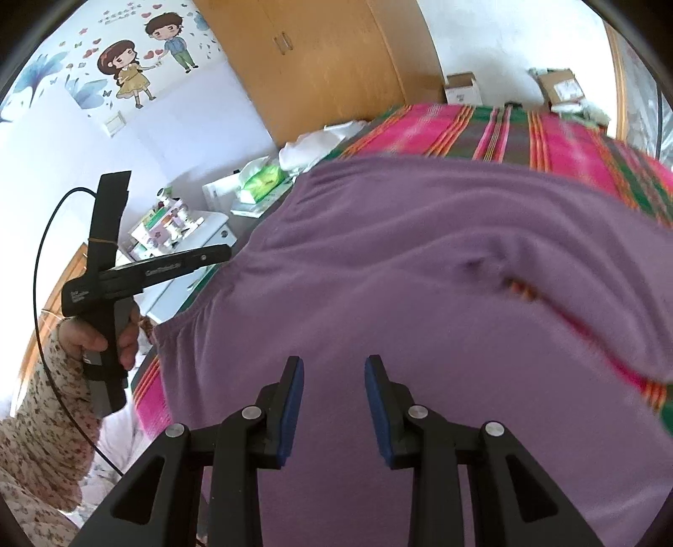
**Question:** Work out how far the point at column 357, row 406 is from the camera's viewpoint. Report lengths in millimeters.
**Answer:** ~135 millimeters

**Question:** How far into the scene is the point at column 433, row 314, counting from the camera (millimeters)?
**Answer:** ~145 millimeters

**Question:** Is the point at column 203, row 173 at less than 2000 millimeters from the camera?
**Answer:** Yes

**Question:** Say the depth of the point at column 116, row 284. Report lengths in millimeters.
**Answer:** ~137 millimeters

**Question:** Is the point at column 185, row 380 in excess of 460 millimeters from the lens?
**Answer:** No

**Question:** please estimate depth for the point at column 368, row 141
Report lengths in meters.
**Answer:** ~0.379 meters

